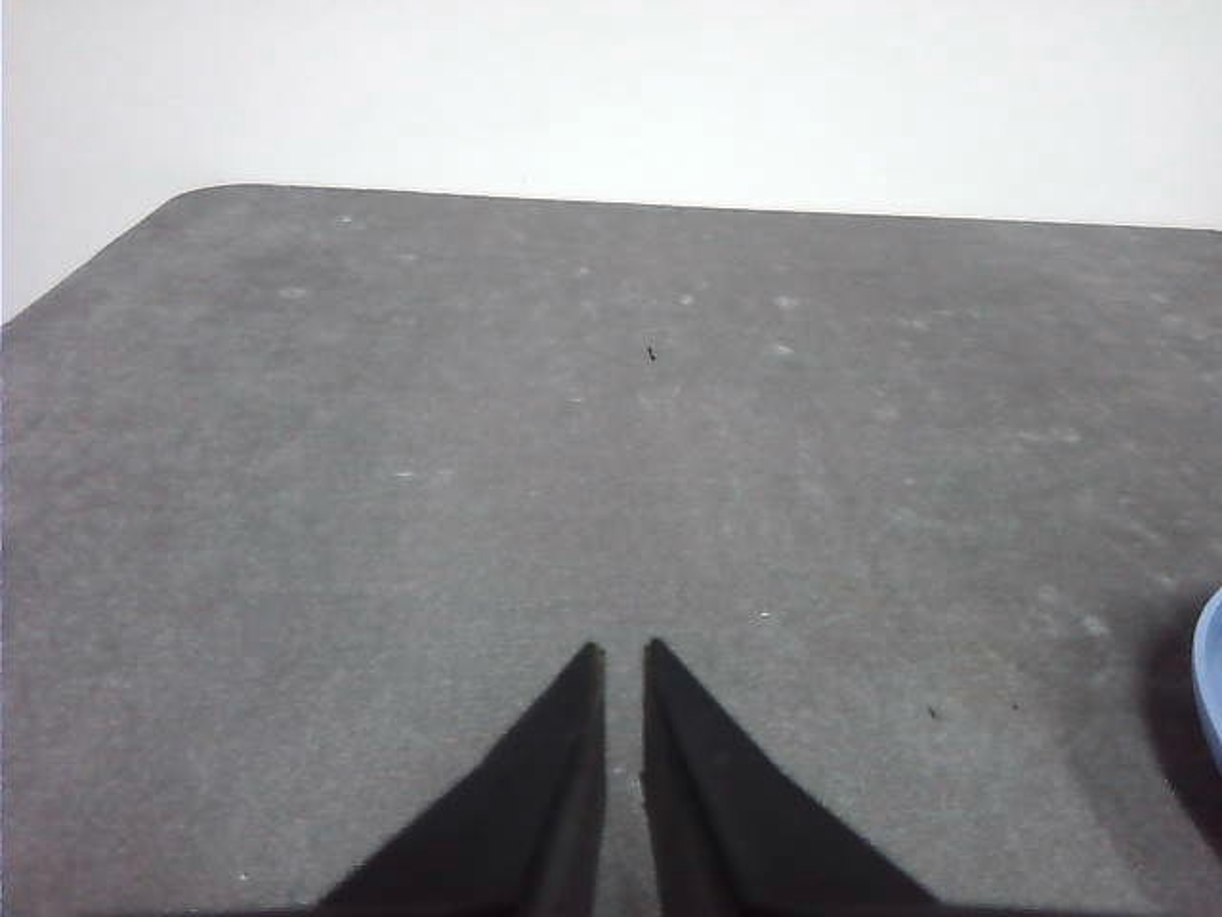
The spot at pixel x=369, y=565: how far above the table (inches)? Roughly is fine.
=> 0
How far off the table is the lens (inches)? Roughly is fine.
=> 8
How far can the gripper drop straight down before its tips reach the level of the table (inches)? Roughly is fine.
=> 5
